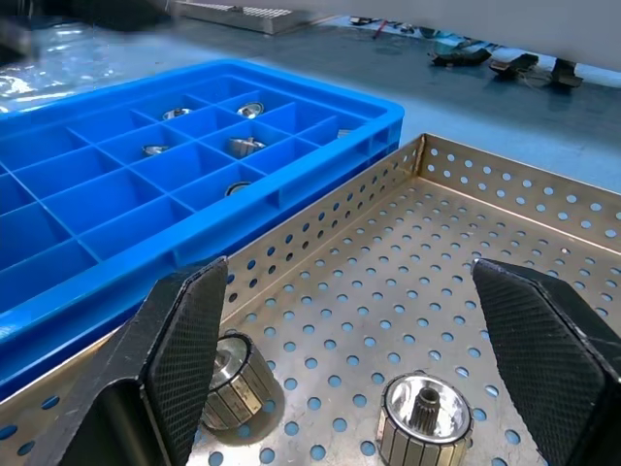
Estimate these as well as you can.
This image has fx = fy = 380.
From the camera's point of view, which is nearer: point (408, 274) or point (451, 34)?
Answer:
point (408, 274)
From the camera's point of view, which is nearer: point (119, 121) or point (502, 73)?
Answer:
point (119, 121)
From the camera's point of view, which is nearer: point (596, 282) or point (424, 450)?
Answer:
point (424, 450)
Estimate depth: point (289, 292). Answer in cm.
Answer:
23.1 cm
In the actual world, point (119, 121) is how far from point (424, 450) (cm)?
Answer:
34.5 cm
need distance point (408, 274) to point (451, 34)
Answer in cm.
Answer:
70.4 cm
